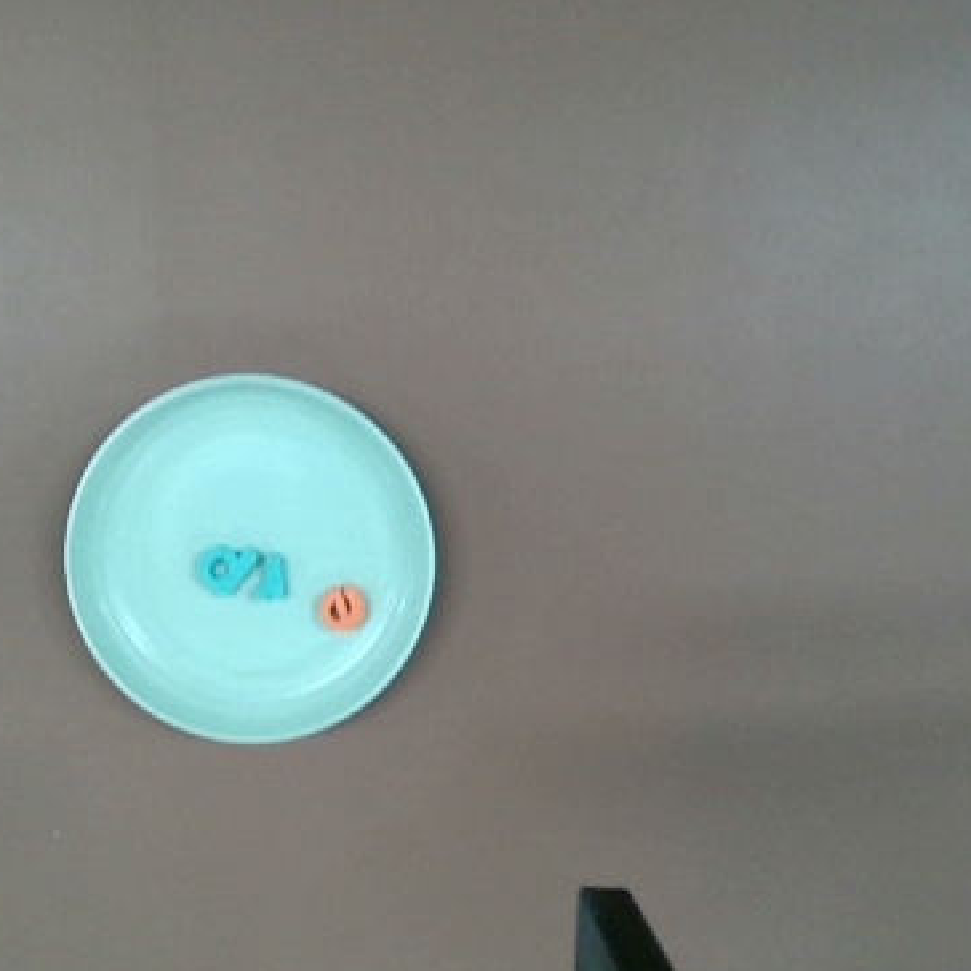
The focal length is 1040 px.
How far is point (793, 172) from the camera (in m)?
0.546
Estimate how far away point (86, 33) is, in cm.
54.1
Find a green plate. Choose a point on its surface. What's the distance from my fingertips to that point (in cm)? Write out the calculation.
Where the fingertips would meet: pixel (282, 911), depth ≈ 16.4 cm
Green plate: pixel (158, 628), depth ≈ 57.7 cm
Ahead = object depth - fingertip depth = 57.7 - 16.4 = 41.3 cm
Right of the fingertips ≈ -9.6 cm
Down from the fingertips ≈ -0.8 cm
Distance = sqrt(ahead^2 + right^2 + down^2) = sqrt(41.3^2 + (-9.6)^2 + (-0.8)^2) = 42.4 cm
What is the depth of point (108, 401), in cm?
56.7
